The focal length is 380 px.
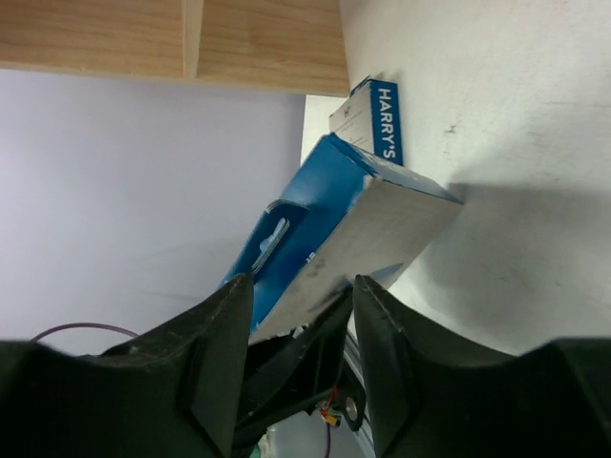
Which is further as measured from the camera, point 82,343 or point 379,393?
point 82,343

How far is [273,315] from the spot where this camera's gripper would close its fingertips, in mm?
57

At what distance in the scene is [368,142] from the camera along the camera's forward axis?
1.279 ft

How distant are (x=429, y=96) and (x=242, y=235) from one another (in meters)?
0.501

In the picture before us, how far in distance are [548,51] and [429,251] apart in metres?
0.183

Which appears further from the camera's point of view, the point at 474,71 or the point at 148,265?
the point at 148,265

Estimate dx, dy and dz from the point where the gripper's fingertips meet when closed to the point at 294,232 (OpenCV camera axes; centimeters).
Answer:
(-0.2, -1.7, 3.5)

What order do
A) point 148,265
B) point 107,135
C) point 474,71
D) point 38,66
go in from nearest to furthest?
point 474,71 → point 38,66 → point 107,135 → point 148,265

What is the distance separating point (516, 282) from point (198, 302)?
65.1cm

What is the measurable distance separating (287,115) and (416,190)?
1.798ft

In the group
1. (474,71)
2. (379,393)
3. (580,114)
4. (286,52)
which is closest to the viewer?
(379,393)

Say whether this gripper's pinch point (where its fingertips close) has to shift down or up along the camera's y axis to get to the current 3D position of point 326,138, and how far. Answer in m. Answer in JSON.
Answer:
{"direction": "up", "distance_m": 0.061}

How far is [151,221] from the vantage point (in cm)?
69.6

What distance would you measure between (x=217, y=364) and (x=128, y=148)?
642mm

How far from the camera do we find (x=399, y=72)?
39.3 centimetres

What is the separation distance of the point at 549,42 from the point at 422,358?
259mm

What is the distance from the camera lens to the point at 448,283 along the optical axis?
12.98 inches

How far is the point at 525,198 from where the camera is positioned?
0.254 meters

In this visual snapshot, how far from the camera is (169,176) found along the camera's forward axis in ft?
2.232

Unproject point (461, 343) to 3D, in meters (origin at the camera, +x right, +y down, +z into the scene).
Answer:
(0.032, 0.024, 0.076)

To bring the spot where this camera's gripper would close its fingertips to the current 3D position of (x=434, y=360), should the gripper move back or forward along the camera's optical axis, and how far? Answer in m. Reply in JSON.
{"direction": "back", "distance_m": 0.090}

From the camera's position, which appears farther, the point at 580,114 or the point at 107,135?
the point at 107,135

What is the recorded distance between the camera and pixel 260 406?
23.1 cm

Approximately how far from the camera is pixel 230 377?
0.105 metres

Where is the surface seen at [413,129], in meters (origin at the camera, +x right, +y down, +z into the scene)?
(0.109, -0.098, 0.372)

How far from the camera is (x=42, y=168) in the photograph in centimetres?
60.8

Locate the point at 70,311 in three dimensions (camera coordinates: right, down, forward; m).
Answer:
(-0.441, 0.158, 0.703)
